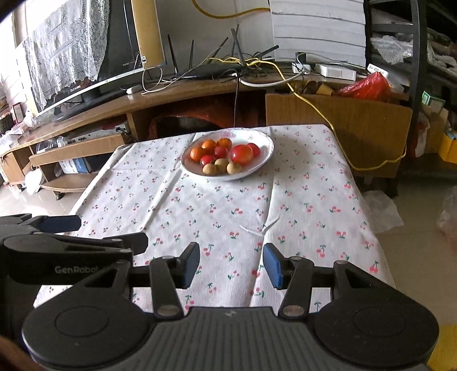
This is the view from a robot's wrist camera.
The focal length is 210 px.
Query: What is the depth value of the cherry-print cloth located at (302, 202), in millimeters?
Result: The camera is 320mm from the cherry-print cloth located at (302, 202).
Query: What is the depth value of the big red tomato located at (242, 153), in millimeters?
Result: The camera is 378mm from the big red tomato located at (242, 153).
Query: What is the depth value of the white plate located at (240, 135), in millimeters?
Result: The camera is 464mm from the white plate located at (240, 135).
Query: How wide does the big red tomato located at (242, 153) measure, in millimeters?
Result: 42mm, roughly.
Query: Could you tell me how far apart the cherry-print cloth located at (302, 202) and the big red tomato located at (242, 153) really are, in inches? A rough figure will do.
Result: Approximately 5in.
